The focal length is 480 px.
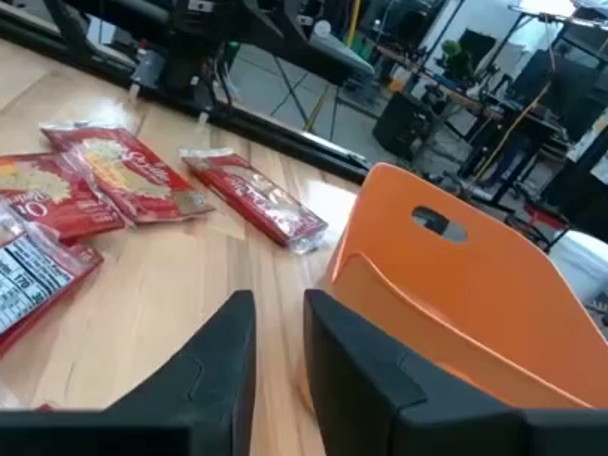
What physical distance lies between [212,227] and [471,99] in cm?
478.5

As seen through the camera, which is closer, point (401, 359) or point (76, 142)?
point (401, 359)

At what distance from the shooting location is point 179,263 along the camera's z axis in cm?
39.7

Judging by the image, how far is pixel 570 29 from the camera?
4.839 m

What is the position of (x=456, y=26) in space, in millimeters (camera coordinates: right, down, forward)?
(1522, -2045, 5110)

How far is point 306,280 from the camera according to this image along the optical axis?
477 mm

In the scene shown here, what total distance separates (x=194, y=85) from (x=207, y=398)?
0.714m

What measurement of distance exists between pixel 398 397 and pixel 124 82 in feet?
2.347

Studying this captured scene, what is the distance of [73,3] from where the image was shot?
90.3 cm

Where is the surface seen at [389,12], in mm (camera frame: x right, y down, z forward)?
(828, -2129, 4902)

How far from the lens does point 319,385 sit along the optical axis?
91 millimetres

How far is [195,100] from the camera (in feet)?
2.325

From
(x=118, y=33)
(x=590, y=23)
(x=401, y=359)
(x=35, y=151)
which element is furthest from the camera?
(x=590, y=23)

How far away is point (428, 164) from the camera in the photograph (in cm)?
507.2

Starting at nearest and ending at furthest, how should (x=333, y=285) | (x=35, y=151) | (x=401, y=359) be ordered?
(x=401, y=359)
(x=333, y=285)
(x=35, y=151)

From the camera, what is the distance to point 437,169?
5066 mm

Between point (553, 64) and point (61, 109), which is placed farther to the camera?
point (553, 64)

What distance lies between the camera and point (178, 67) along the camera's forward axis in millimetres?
679

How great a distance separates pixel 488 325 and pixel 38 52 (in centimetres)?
66.7

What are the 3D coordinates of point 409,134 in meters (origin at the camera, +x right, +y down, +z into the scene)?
(1.013, -0.919, 4.941)

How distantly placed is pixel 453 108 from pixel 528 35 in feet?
3.267

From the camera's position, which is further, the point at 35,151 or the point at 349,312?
the point at 35,151

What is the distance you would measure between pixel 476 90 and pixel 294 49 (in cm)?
484.0
